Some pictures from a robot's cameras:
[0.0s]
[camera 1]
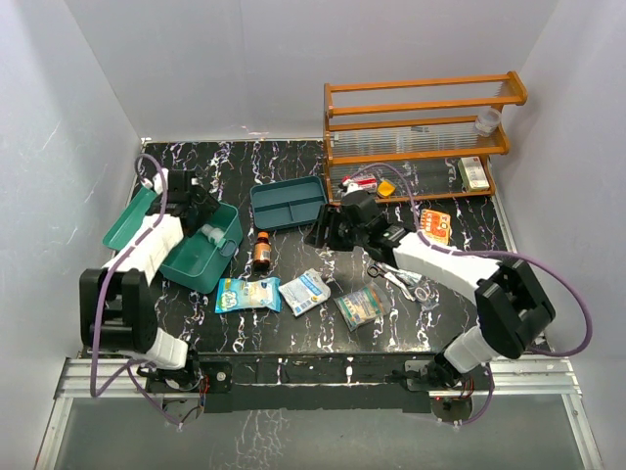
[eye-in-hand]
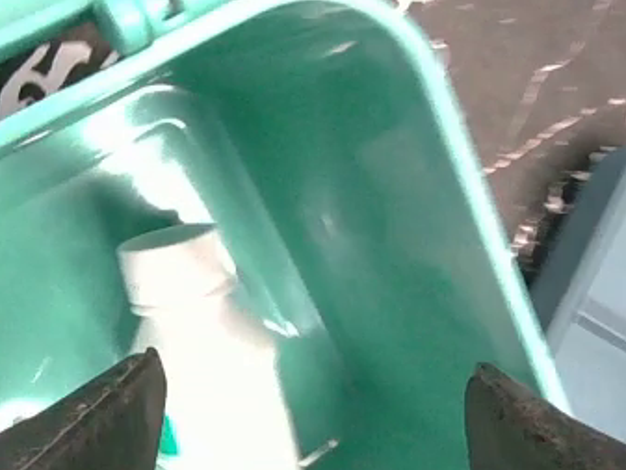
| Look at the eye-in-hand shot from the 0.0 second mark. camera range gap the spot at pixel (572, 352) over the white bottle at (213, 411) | 101mm |
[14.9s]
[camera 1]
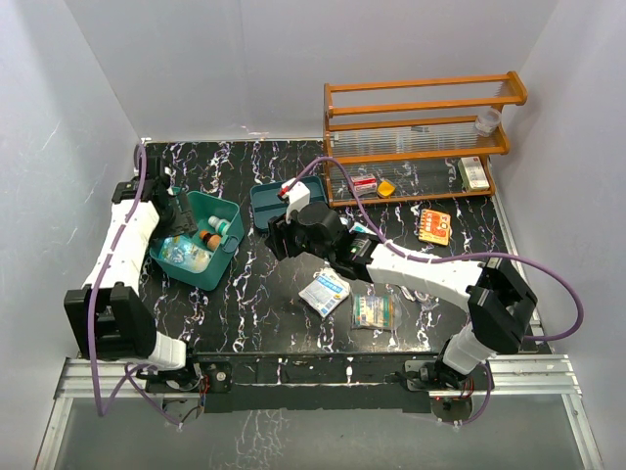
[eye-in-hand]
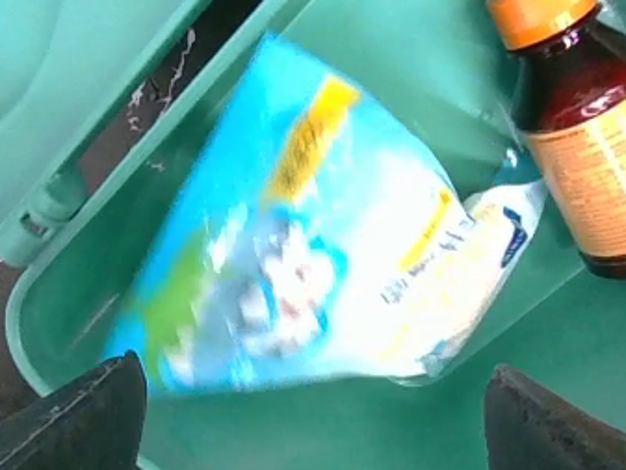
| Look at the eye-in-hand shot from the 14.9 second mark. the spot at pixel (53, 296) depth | 170mm |
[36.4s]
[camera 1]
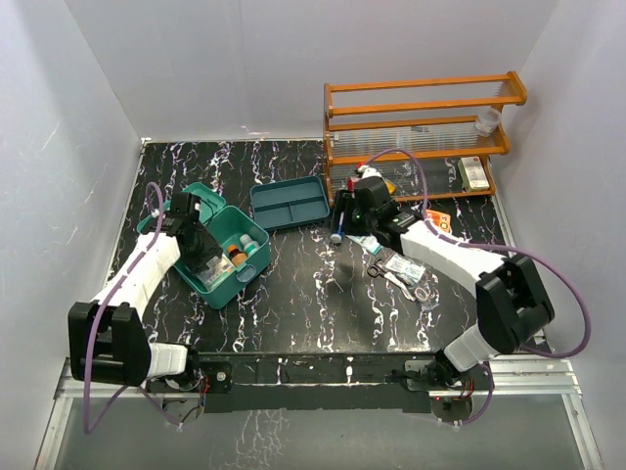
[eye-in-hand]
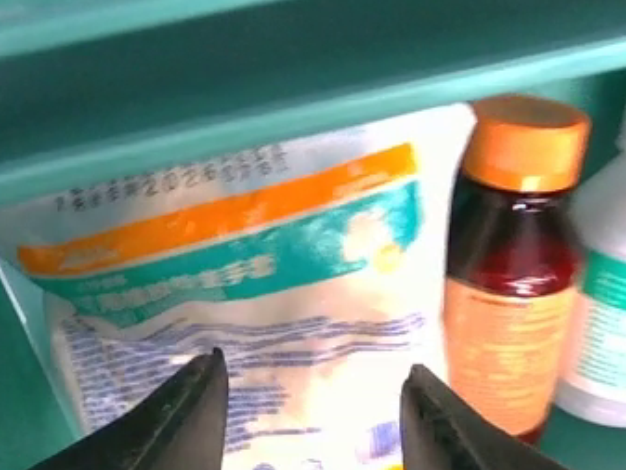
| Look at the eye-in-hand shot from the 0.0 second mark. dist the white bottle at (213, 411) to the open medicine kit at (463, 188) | 104mm |
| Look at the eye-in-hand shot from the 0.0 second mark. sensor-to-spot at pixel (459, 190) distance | 134mm |
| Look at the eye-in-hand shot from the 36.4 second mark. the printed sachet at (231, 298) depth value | 145mm |
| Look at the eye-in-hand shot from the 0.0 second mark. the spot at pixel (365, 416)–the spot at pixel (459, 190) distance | 143mm |
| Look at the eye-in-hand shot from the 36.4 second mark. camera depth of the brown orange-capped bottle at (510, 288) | 182mm |
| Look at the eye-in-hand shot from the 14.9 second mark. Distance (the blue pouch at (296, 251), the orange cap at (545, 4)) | 101mm |
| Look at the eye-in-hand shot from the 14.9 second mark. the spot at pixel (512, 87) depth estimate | 252mm |
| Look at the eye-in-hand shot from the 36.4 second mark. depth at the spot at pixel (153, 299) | 141mm |
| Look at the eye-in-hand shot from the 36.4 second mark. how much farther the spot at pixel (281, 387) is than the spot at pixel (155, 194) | 28mm |
